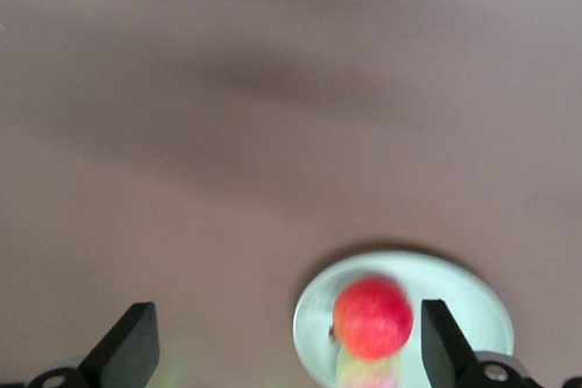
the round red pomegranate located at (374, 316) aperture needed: 8 cm
